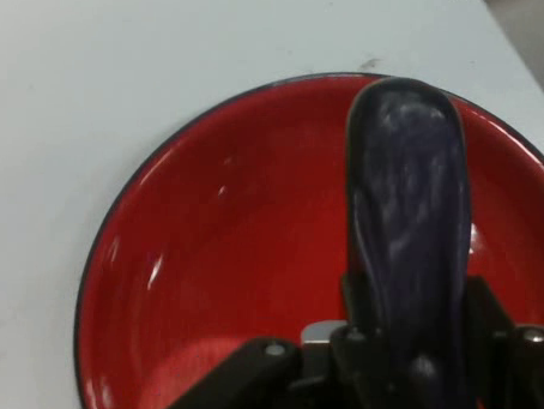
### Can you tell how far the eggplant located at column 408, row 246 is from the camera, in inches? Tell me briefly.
It's about 6.7 in away.

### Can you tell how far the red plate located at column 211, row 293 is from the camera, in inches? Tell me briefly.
It's about 15.2 in away.

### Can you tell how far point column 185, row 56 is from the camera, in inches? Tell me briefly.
It's about 17.5 in away.

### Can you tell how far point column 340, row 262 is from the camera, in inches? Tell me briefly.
It's about 15.1 in away.

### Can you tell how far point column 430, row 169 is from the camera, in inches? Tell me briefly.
It's about 6.9 in away.

